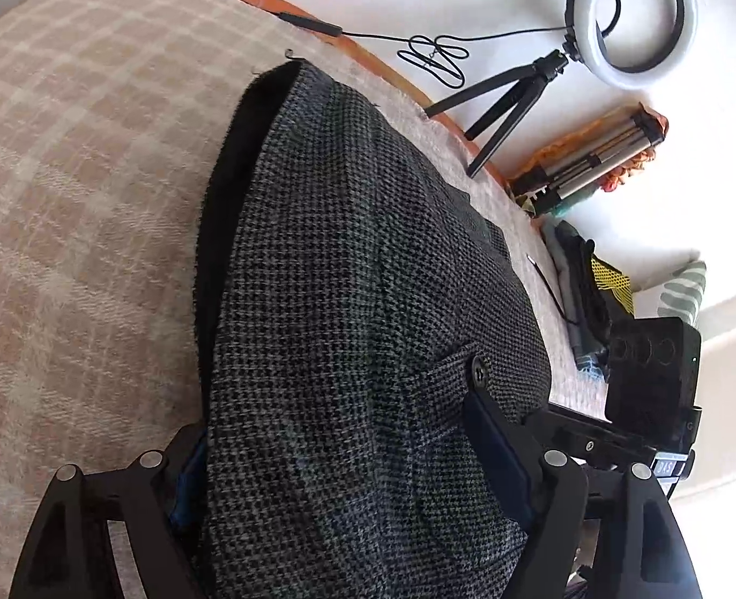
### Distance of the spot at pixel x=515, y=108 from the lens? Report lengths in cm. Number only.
31

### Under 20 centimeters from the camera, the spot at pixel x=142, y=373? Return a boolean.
true

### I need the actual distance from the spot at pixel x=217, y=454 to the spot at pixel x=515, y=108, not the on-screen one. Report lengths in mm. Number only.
414

